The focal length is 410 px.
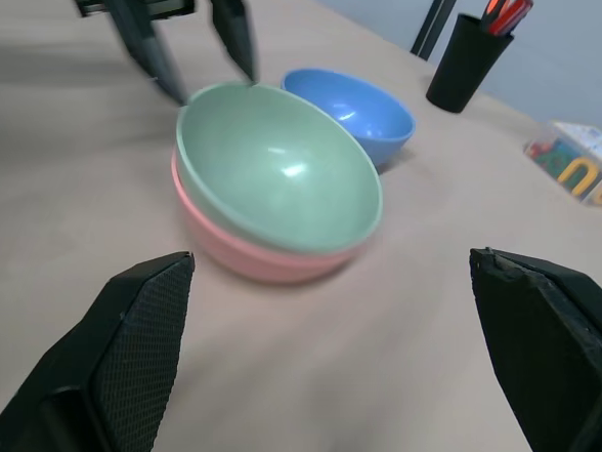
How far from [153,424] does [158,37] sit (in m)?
0.204

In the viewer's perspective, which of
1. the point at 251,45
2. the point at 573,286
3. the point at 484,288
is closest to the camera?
the point at 573,286

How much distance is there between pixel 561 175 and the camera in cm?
52.1

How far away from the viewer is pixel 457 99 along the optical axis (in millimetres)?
582

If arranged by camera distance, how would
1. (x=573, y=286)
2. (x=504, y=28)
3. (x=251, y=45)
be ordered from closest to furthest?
(x=573, y=286), (x=251, y=45), (x=504, y=28)

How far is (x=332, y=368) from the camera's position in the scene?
228mm

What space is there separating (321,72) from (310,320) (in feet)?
0.866

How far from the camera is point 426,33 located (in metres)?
0.909

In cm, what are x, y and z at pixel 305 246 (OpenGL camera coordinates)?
(0.2, -1.1, -21.9)

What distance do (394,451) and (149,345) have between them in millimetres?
175

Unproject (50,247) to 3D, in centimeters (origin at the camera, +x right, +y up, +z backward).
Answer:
(-14.4, -1.2, -22.9)

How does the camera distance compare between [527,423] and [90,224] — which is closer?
[527,423]

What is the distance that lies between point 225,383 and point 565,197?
48.5cm

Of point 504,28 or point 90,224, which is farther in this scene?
point 504,28

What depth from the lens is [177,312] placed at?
0.298 ft

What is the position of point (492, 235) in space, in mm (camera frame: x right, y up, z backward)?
(180, -9, -380)

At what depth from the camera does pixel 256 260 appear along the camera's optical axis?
0.737 ft

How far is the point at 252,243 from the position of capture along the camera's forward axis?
21.6 cm

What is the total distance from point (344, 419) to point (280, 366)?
4.3 cm

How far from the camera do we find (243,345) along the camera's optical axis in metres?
0.220

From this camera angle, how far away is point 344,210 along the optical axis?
288 millimetres

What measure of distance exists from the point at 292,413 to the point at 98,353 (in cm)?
16.4

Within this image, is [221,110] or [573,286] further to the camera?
[221,110]
